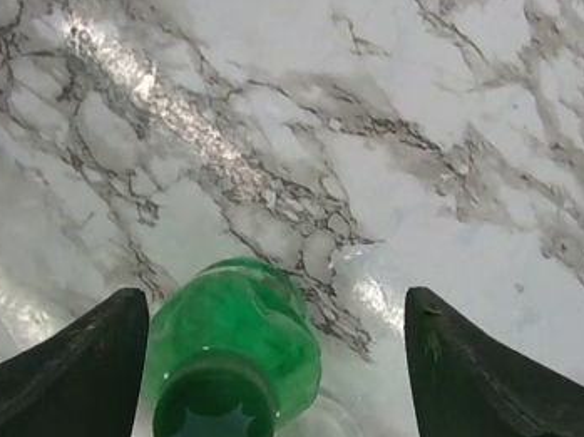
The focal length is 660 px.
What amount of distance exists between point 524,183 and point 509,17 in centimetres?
8.2

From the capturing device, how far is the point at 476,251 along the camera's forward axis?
319 mm

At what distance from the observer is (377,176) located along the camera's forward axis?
0.32 meters

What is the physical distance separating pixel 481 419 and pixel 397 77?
254 mm

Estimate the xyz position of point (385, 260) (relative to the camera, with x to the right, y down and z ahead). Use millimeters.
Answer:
(45, 20, 318)

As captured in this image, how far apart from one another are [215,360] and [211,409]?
0.01 metres

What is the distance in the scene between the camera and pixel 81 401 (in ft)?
0.34

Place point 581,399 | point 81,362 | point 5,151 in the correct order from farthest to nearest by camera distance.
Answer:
1. point 5,151
2. point 81,362
3. point 581,399

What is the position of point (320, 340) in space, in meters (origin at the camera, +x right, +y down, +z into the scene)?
(0.014, 0.059, 0.318)

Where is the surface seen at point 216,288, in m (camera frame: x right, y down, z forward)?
(-0.023, 0.022, 0.206)

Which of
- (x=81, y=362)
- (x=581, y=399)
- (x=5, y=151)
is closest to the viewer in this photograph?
(x=581, y=399)

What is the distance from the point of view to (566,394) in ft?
0.27

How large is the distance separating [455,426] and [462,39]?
25.8cm

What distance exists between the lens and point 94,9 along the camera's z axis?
31.3 cm

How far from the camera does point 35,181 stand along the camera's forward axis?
1.026ft

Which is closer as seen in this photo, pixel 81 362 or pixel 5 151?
pixel 81 362

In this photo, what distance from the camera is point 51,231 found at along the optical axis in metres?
0.31

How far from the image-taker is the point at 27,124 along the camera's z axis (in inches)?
12.31

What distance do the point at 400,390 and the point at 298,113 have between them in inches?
5.63

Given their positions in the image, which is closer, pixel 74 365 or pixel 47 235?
pixel 74 365

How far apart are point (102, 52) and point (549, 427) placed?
0.29 metres

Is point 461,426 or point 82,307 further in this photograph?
point 82,307

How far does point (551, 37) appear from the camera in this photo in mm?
320
